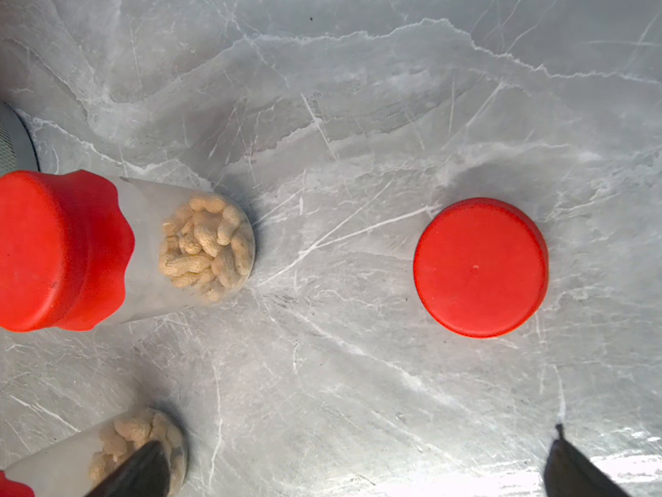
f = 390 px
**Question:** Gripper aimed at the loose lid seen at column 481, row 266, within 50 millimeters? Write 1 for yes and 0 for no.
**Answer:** 0

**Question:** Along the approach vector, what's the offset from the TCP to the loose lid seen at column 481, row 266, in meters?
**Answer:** That'd be 0.107 meters.

